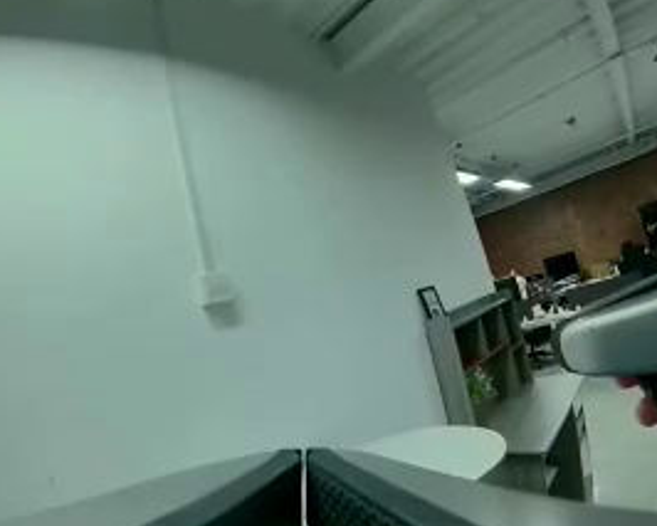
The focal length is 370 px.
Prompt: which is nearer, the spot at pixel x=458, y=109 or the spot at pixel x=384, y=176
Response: the spot at pixel x=384, y=176

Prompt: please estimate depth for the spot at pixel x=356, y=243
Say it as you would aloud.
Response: five feet

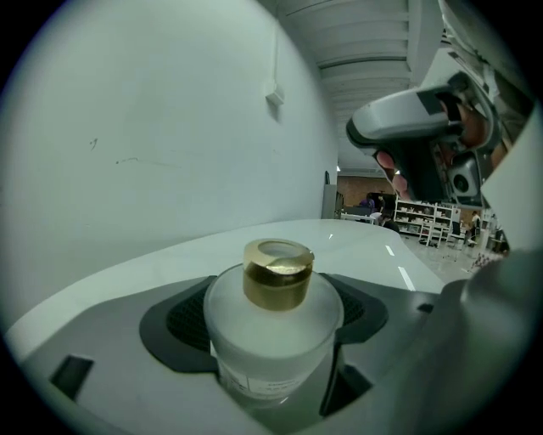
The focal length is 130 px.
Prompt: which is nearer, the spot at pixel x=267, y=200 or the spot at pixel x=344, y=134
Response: the spot at pixel x=267, y=200

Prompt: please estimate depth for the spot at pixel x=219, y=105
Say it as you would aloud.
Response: one foot

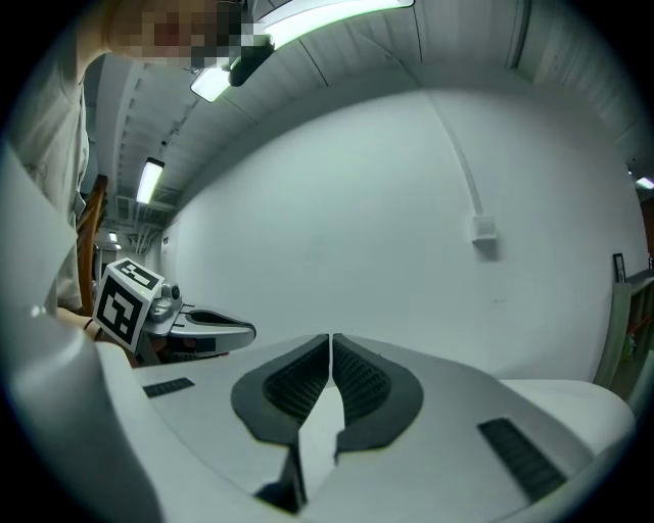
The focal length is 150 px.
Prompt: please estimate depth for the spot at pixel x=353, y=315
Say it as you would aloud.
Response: two feet

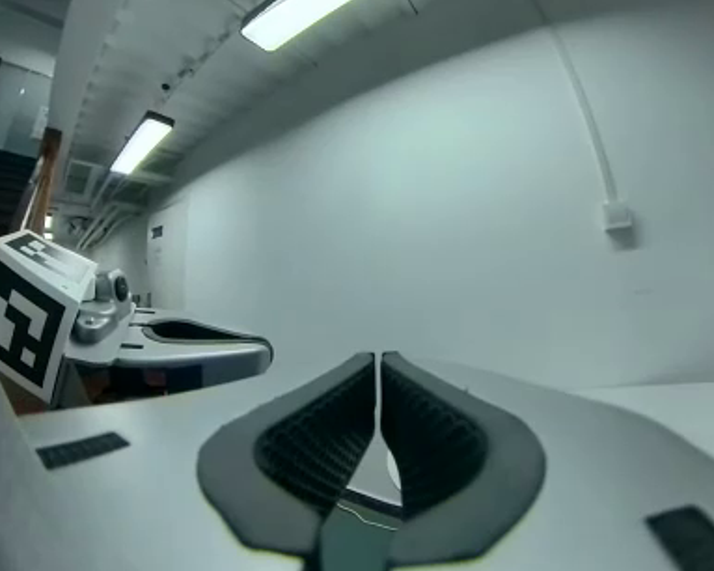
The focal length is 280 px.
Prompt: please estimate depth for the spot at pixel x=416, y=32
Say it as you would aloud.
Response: three feet

